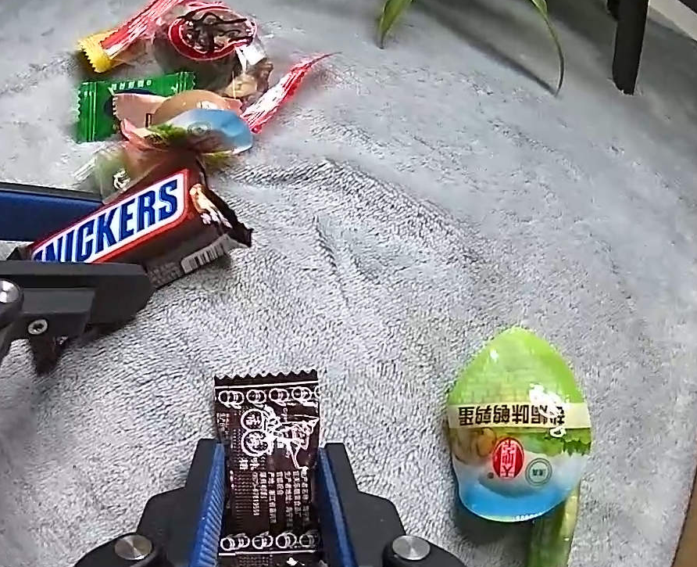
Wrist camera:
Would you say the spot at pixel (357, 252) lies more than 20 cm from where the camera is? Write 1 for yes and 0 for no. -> 0
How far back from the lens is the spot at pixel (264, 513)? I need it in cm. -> The spot at pixel (264, 513) is at a depth of 11.0 cm.
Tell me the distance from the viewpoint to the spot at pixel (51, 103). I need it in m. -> In this image, the depth of the spot at pixel (51, 103) is roughly 0.174 m.
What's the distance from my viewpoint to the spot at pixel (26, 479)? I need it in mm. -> The spot at pixel (26, 479) has a depth from the camera of 109 mm.
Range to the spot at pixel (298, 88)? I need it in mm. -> The spot at pixel (298, 88) appears at a camera distance of 184 mm.
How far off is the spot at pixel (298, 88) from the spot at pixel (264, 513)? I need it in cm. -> The vector from the spot at pixel (264, 513) to the spot at pixel (298, 88) has a length of 15.5 cm.
